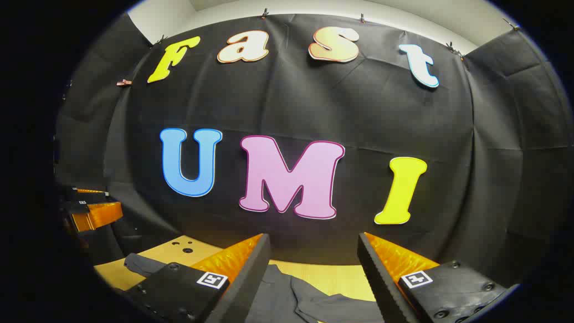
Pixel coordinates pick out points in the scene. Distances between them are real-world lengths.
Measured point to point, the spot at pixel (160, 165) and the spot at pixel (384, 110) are 37.1in apart.
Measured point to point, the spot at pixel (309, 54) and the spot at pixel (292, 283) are 39.6in apart.
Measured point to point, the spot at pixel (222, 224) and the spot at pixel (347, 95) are 30.1in apart.
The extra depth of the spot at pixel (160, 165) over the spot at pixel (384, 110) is 3.8in.
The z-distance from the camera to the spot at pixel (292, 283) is 20.5in.
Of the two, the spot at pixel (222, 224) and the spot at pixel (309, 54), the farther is the spot at pixel (222, 224).
